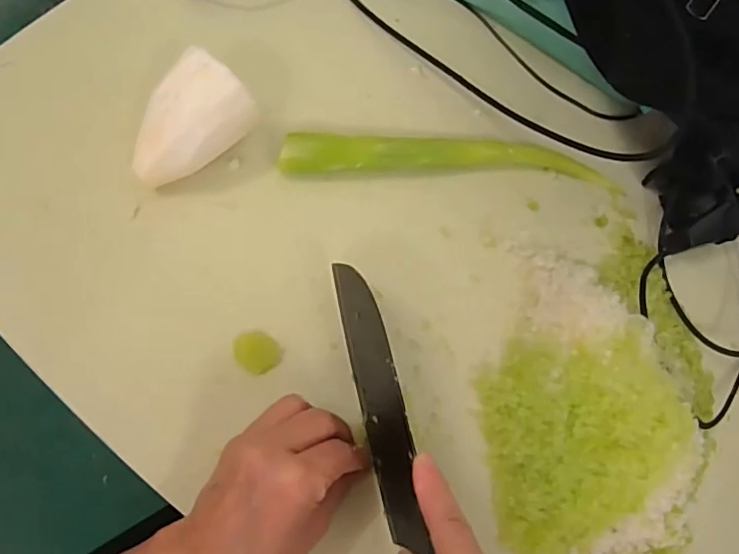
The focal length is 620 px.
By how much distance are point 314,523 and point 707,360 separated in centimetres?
33.6

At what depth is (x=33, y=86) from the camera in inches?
14.59

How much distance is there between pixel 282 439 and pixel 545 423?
0.169 metres

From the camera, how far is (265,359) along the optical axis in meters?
0.349

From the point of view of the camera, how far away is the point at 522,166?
0.446 m

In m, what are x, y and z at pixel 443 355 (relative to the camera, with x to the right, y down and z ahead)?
(0.047, 0.049, 0.383)

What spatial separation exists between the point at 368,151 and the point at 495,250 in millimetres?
110

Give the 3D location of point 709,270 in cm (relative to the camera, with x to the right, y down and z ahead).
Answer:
(29.8, -0.6, 47.8)

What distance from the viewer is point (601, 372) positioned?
36.3 cm

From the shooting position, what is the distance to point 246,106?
1.159 feet

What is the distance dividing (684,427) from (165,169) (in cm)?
36.2

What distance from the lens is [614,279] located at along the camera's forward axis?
1.392 ft

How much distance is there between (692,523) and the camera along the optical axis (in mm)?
383

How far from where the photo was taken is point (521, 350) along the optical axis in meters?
0.388

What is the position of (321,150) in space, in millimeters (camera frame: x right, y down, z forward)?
(-30, -81, 389)

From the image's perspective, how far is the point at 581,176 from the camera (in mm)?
466

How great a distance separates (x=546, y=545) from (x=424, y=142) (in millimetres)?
279
